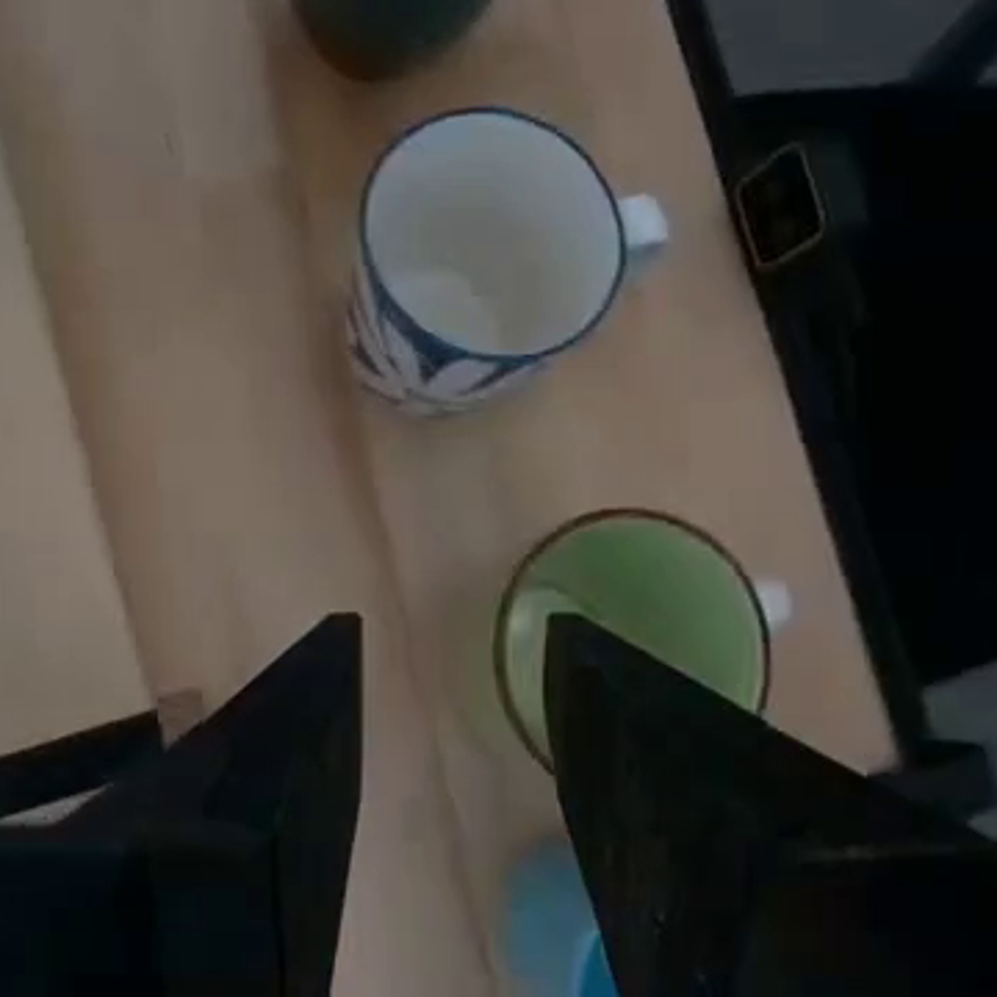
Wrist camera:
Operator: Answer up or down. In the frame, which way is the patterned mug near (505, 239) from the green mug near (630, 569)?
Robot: up
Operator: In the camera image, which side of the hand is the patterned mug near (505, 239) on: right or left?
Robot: right
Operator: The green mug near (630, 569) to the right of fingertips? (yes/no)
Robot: yes
